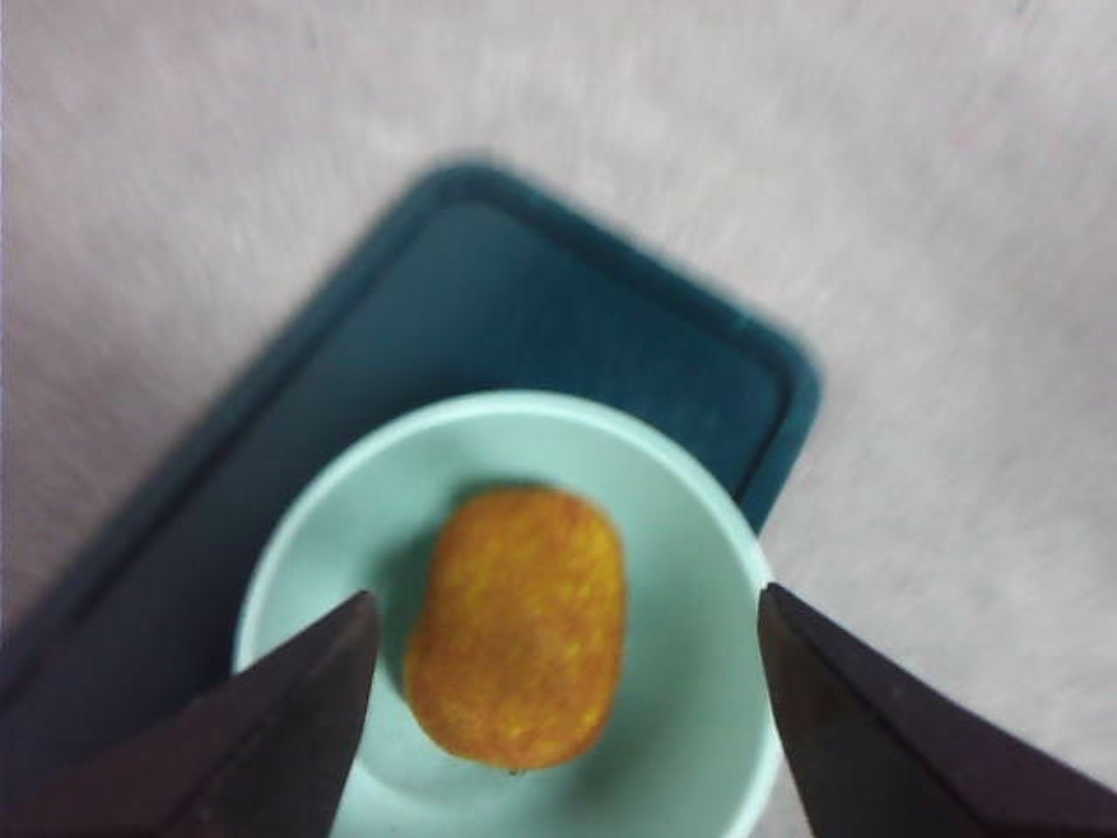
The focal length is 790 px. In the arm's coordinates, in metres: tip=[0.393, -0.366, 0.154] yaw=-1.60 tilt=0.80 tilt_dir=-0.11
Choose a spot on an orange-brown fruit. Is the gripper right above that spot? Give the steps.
Orange-brown fruit: pixel (519, 627)
Where the gripper would land: (552, 672)
Error right in the image ≈ -0.008 m
Error up in the image ≈ 0.010 m
Image right, in the arm's axes = (cos(yaw), sin(yaw)) = (cos(-1.60), sin(-1.60)) = (-0.029, -1.000)
Image up, in the arm's axes = (-sin(yaw), cos(yaw)) = (1.000, -0.029)
Move = error right × image right + error up × image up = -0.008 × (-0.029, -1.000) + 0.010 × (1.000, -0.029) = (0.010, 0.008) m
Goal = tip + move = (0.393, -0.366) + (0.010, 0.008) = (0.403, -0.358) m
Distance to move = √(0.010² + 0.008²) = 0.013 m
Lined up (within 0.02 m)? 0.013 < 0.02, so yes
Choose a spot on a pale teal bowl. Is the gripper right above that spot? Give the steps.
Pale teal bowl: pixel (698, 576)
Where the gripper would land: (552, 672)
Error right in the image ≈ 0.039 m
Error up in the image ≈ 0.026 m
Image right, in the arm's axes = (cos(yaw), sin(yaw)) = (cos(-1.60), sin(-1.60)) = (-0.029, -1.000)
Image up, in the arm's axes = (-sin(yaw), cos(yaw)) = (1.000, -0.029)
Move = error right × image right + error up × image up = 0.039 × (-0.029, -1.000) + 0.026 × (1.000, -0.029) = (0.025, -0.040) m
Goal = tip + move = (0.393, -0.366) + (0.025, -0.040) = (0.418, -0.406) m
Distance to move = √(0.025² + (-0.040)²) = 0.047 m
Lined up (within 0.02 m)? 0.047 ≥ 0.02, so no
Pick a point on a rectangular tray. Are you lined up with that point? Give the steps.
Rectangular tray: pixel (489, 295)
Where the gripper would land: (552, 672)
Error right in the image ≈ -0.020 m
Error up in the image ≈ 0.132 m
Image right, in the arm's axes = (cos(yaw), sin(yaw)) = (cos(-1.60), sin(-1.60)) = (-0.029, -1.000)
Image up, in the arm's axes = (-sin(yaw), cos(yaw)) = (1.000, -0.029)
Move = error right × image right + error up × image up = -0.020 × (-0.029, -1.000) + 0.132 × (1.000, -0.029) = (0.133, 0.016) m
Goal = tip + move = (0.393, -0.366) + (0.133, 0.016) = (0.526, -0.350) m
Distance to move = √(0.133² + 0.016²) = 0.134 m
Lined up (within 0.02 m)? 0.134 ≥ 0.02, so no
